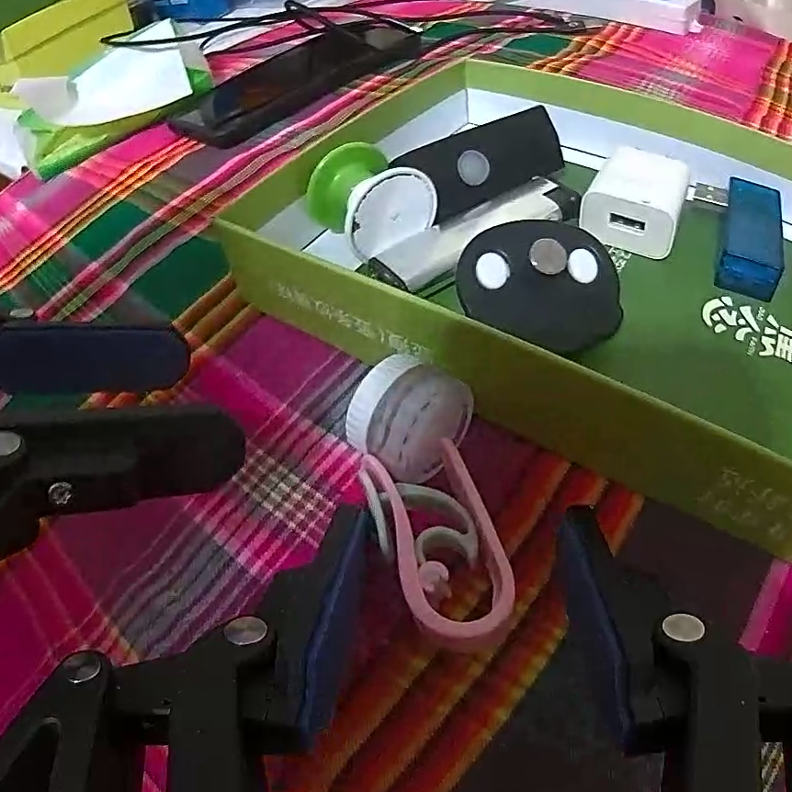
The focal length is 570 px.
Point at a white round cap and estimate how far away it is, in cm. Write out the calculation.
Pixel: (408, 427)
Edges: (376, 458), (440, 367)
Apparent span = sqrt((440 - 376)^2 + (458 - 367)^2) = 111 px
Real span: about 2.5 cm
Depth = focal length * real span / apparent span = 570 * 2.5 / 111 = 12.8 cm
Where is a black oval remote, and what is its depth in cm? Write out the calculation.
Pixel: (534, 281)
Edges: (465, 248), (623, 314)
Apparent span = sqrt((623 - 465)^2 + (314 - 248)^2) = 171 px
Real span: about 4.7 cm
Depth = focal length * real span / apparent span = 570 * 4.7 / 171 = 15.7 cm
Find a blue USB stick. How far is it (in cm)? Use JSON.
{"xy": [750, 235], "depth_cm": 16.6}
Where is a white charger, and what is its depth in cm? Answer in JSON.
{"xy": [631, 212], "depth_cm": 17.3}
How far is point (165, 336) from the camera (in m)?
0.132
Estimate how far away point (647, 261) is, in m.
0.180
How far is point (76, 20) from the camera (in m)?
0.380
